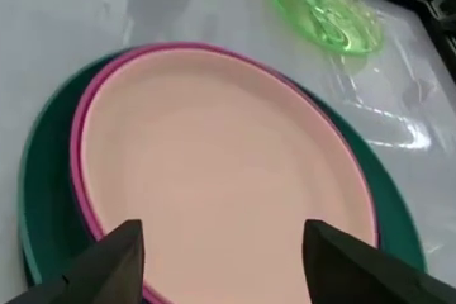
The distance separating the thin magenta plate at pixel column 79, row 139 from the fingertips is 0.120 m.
